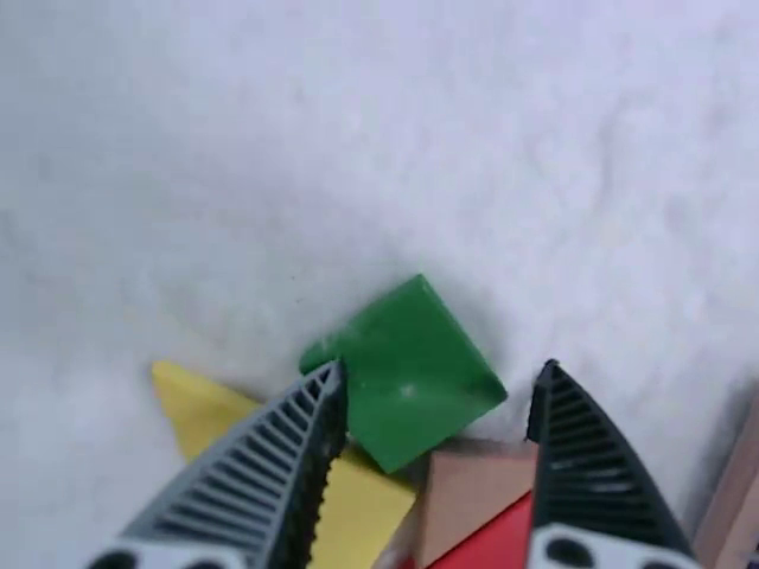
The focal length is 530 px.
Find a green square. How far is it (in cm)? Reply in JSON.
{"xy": [420, 379], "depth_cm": 12.3}
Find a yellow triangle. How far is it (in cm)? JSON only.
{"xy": [364, 506], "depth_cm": 13.0}
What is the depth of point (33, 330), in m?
0.124
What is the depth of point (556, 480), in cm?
9.0
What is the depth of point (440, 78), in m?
0.118
